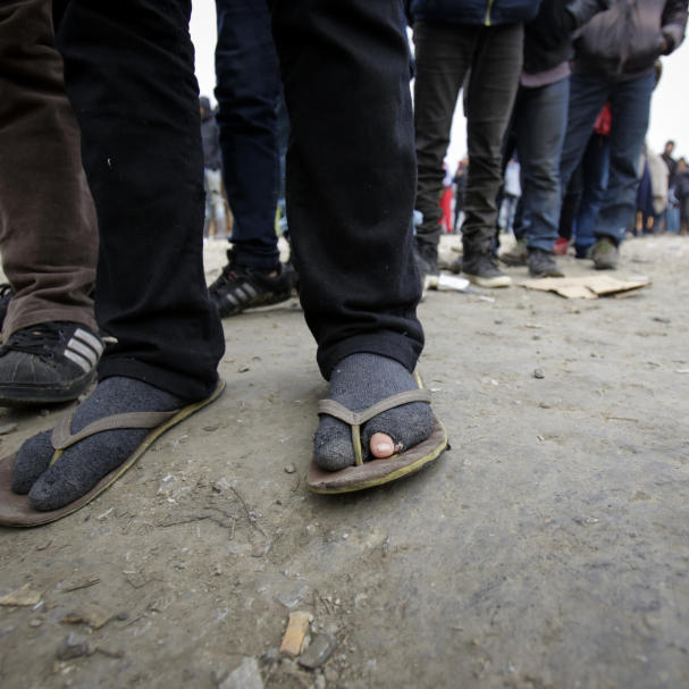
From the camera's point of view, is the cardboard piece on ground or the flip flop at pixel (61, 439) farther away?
The cardboard piece on ground.
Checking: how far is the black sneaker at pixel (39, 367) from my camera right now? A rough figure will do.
0.74 m.
